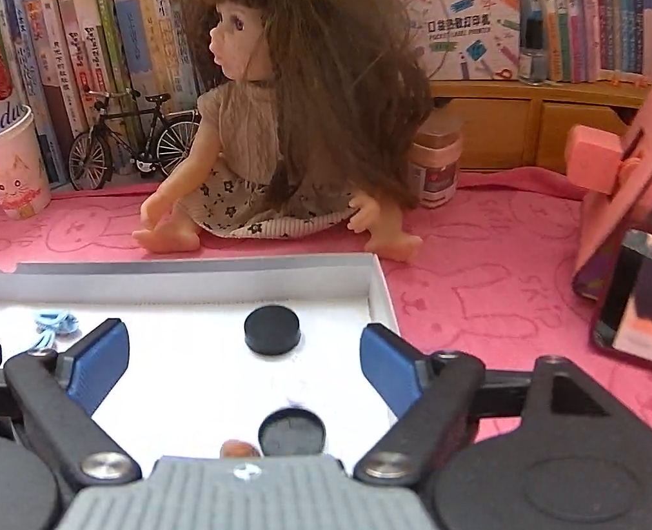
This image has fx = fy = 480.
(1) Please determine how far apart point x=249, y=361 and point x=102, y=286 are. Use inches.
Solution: 4.5 inches
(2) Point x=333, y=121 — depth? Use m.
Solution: 0.292 metres
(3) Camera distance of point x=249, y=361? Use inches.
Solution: 10.7 inches
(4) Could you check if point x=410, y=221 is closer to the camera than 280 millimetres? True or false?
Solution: false
